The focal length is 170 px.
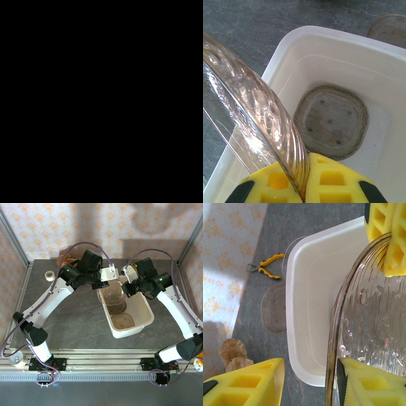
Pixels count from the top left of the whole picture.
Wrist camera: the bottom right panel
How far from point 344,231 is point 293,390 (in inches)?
15.07

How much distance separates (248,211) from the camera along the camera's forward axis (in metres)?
0.568

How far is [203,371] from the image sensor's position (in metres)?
0.502

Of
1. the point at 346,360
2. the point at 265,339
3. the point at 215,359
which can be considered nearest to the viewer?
the point at 346,360

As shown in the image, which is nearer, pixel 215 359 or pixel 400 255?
pixel 400 255

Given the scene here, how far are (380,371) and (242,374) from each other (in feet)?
0.200

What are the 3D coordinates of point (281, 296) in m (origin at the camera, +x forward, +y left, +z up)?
(0.503, 0.071, 0.024)

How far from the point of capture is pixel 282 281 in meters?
0.512

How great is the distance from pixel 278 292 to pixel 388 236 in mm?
437

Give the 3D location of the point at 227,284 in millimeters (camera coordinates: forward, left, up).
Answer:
(536, 247, 63)

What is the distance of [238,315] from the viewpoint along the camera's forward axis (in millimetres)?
575

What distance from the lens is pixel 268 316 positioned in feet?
1.673

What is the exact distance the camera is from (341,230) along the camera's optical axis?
0.829 ft

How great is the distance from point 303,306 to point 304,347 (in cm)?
7.3

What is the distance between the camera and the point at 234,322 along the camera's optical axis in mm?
574

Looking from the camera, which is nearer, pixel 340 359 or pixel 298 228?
pixel 340 359

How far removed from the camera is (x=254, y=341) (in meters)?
0.516

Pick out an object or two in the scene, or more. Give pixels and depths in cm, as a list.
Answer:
- bin (312,309): 32.8 cm
